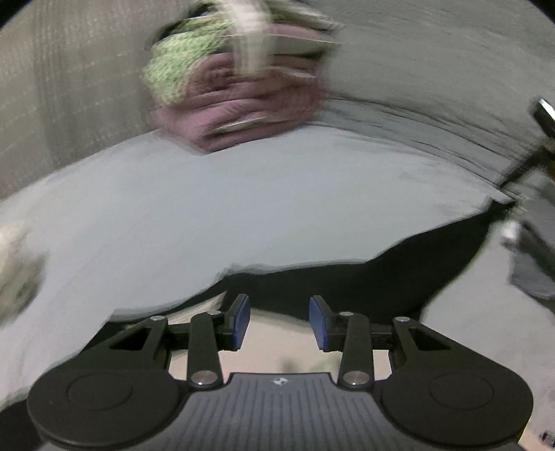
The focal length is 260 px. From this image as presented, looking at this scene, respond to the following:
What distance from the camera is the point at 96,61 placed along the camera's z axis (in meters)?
1.28

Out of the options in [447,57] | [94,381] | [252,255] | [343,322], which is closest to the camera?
[94,381]

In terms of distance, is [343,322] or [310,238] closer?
[343,322]

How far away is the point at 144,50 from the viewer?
1.48 metres

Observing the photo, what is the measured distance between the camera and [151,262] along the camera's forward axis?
33.3cm

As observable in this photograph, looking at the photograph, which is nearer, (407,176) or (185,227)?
(185,227)

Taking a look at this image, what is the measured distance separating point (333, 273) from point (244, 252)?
122 mm

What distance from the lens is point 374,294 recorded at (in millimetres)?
263

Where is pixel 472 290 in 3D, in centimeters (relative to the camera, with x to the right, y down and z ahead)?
(24.2, 6.4, 25.6)

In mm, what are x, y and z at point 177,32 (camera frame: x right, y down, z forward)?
(-427, -868, 753)

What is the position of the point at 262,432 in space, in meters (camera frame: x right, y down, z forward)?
(-0.003, 0.038, 0.041)

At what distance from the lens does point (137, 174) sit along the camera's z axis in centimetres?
62.4

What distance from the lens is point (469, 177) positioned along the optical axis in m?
0.47

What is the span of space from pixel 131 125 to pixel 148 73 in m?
1.20

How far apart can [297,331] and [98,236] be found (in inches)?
15.77

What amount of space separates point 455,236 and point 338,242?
0.19 metres

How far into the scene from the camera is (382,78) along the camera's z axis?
0.65 m

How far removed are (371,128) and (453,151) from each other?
0.28m

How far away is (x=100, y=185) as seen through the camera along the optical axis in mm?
602

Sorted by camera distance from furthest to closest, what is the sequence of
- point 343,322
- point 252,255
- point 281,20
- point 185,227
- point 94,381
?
point 281,20 → point 185,227 → point 252,255 → point 343,322 → point 94,381

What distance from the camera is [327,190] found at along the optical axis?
46.8 cm

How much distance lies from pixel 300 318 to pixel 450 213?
1.081 ft

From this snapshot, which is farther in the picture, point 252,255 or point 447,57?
point 447,57
